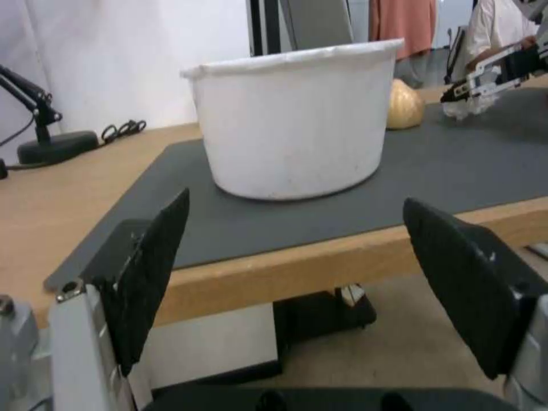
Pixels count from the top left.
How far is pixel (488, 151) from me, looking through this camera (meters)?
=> The camera is 0.287 meters from pixel (488, 151).
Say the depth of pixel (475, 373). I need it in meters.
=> About 0.982 meters from the camera.
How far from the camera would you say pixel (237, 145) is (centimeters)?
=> Roughly 23.7 centimeters from the viewpoint.
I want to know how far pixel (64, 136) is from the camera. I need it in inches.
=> It's roughly 23.9 inches from the lens.
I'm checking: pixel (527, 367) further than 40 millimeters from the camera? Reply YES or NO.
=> YES
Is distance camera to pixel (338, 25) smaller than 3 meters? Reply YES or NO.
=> YES
